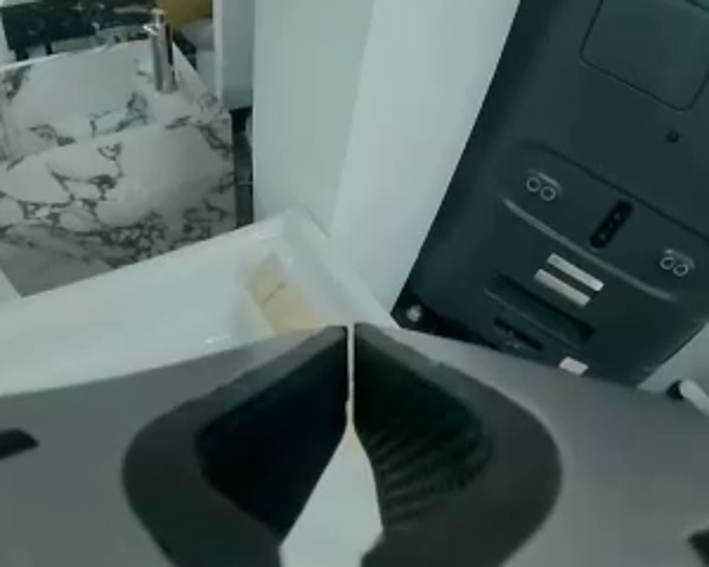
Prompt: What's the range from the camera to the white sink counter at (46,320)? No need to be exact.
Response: 32 cm

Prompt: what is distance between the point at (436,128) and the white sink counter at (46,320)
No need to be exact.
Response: 49 cm

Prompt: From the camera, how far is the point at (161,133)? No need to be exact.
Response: 48 cm

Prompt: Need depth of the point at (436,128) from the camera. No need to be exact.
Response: 39 cm

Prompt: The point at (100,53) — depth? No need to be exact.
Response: 60 cm

